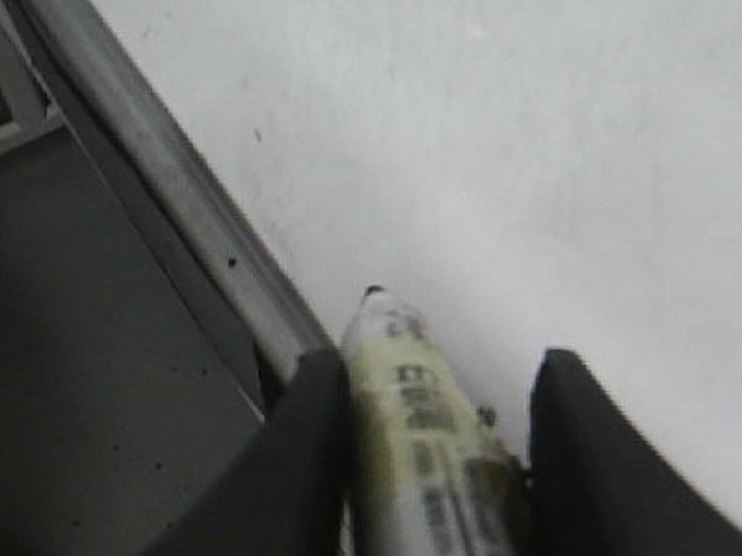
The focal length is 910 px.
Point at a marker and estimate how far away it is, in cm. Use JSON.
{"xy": [434, 480], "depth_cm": 8.9}
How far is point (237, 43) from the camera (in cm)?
29.1
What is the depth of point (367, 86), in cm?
26.5
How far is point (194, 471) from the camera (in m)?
1.077
